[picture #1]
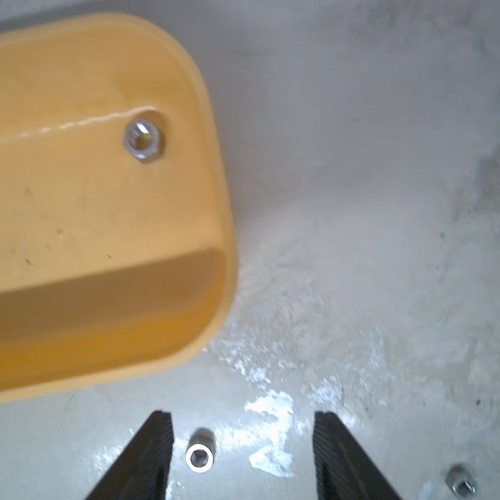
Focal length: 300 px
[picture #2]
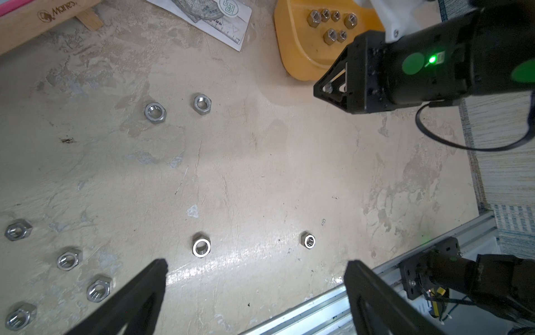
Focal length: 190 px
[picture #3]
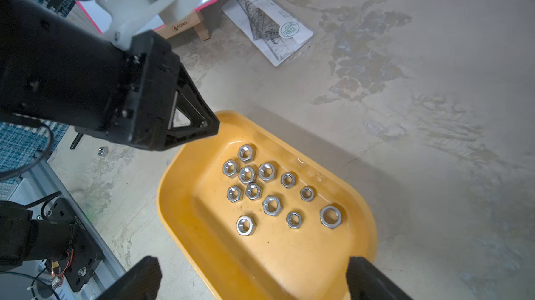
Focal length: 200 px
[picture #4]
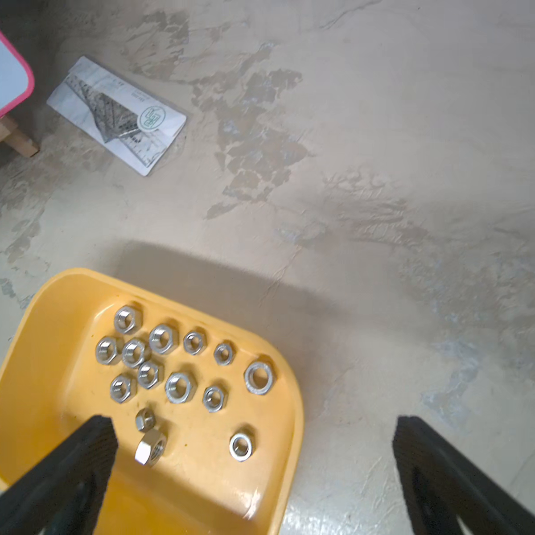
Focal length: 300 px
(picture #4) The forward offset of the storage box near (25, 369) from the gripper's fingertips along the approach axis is fourteen centimetres.
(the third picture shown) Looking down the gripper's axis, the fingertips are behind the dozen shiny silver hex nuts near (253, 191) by eighteen centimetres.
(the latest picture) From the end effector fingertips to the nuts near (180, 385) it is twenty centimetres.
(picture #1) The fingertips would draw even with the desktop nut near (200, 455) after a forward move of seven centimetres.
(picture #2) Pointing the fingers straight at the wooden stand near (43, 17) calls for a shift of twenty-one centimetres left and twelve centimetres up.
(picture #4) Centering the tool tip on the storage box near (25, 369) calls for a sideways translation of twenty-one centimetres left.
